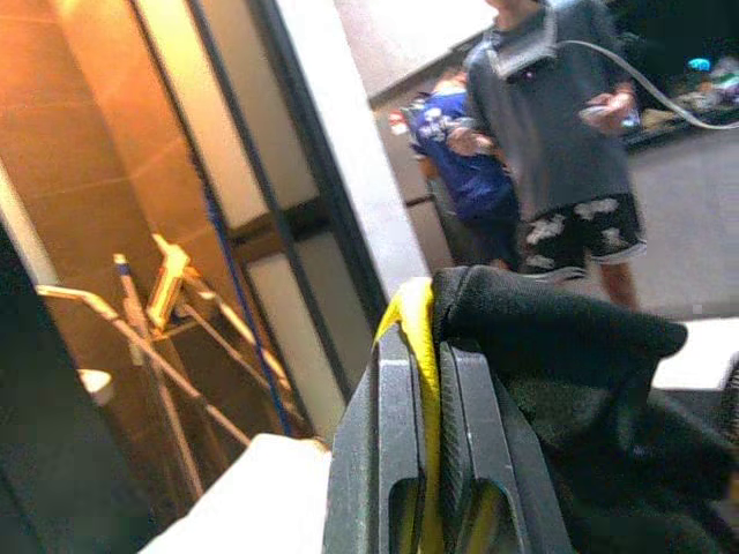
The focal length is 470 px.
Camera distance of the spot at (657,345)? About 3.8 inches
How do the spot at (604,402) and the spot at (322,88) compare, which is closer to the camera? The spot at (604,402)
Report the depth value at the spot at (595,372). About 3.8 inches
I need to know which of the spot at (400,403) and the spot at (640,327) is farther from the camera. The spot at (640,327)
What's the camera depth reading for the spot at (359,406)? About 3.0 inches
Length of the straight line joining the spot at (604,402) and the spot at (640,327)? About 0.7 inches
